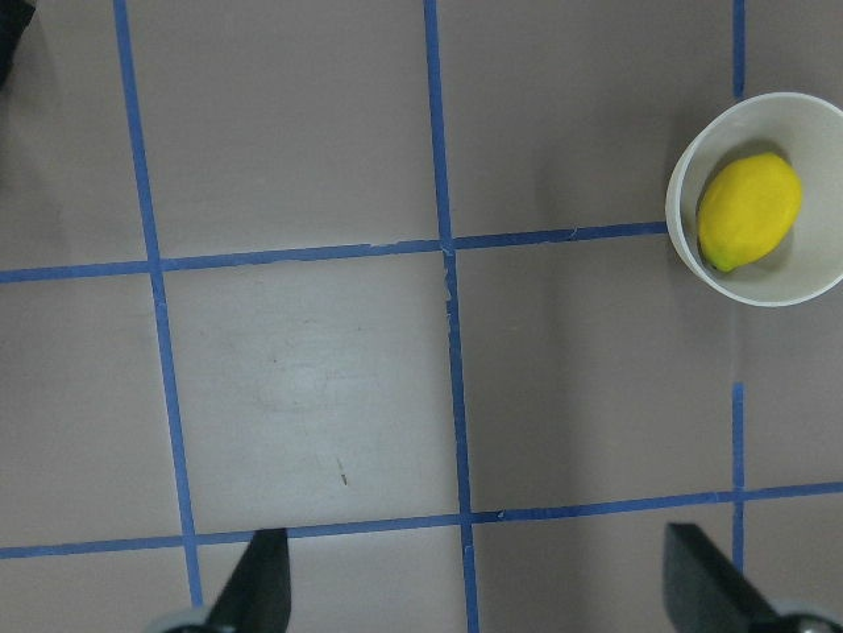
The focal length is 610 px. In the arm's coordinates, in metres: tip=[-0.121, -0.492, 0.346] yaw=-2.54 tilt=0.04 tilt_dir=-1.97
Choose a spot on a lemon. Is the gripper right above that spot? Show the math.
Lemon: pixel (751, 203)
Where the gripper would land: (430, 348)
Offset right in the image ≈ 0.233 m
Offset up in the image ≈ 0.108 m
Image right, in the arm's axes = (cos(yaw), sin(yaw)) = (cos(-2.54), sin(-2.54)) = (-0.824, -0.566)
Image up, in the arm's axes = (-sin(yaw), cos(yaw)) = (0.566, -0.824)
Move = offset right * image right + offset up * image up = 0.233 * (-0.824, -0.566) + 0.108 * (0.566, -0.824) = (-0.131, -0.221) m
New position = tip + move = (-0.121, -0.492) + (-0.131, -0.221) = (-0.252, -0.713) m
Length of the move = sqrt((-0.131)^2 + (-0.221)^2) = 0.257 m
Lined up (within 0.02 m)? 0.257 >= 0.02, so no
